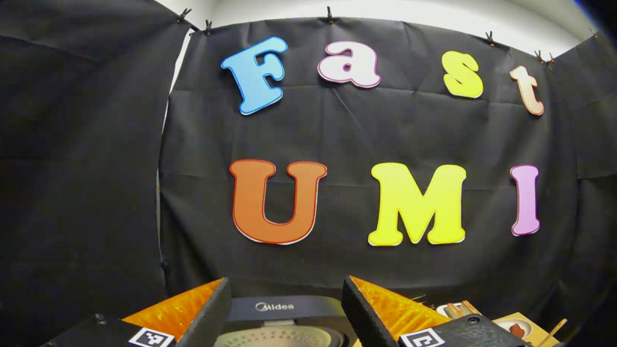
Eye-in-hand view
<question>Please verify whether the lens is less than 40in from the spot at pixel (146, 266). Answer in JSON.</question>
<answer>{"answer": true}</answer>
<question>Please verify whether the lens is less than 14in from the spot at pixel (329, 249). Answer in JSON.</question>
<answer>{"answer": false}</answer>
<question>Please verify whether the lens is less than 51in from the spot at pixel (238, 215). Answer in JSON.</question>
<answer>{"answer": true}</answer>
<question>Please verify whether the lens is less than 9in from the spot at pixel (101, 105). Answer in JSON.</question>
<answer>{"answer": false}</answer>
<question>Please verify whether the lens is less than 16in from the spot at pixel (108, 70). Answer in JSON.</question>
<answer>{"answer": false}</answer>
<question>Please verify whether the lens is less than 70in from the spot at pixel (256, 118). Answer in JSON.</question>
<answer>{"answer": true}</answer>
